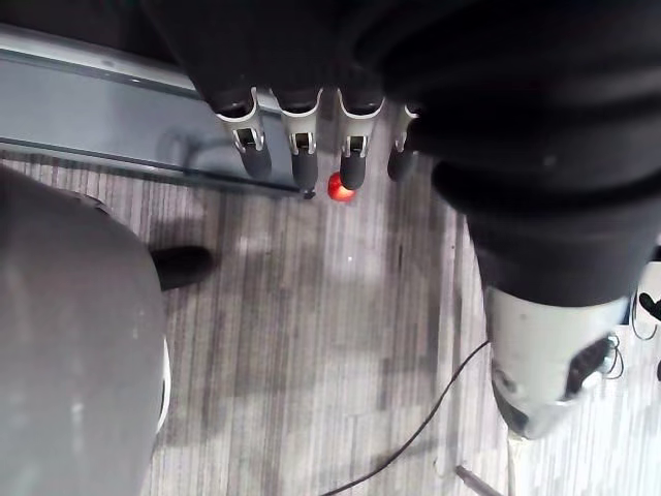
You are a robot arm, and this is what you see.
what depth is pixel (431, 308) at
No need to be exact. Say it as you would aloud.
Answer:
Seventy-nine centimetres.
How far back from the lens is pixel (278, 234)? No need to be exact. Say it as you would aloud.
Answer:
Sixty-three centimetres.
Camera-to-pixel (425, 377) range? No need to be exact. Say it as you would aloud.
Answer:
Seventy-nine centimetres.
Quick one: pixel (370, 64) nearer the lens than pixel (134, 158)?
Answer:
Yes.
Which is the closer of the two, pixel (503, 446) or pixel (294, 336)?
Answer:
Pixel (294, 336).
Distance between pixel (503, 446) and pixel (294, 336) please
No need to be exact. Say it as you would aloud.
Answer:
Seventy-four centimetres.
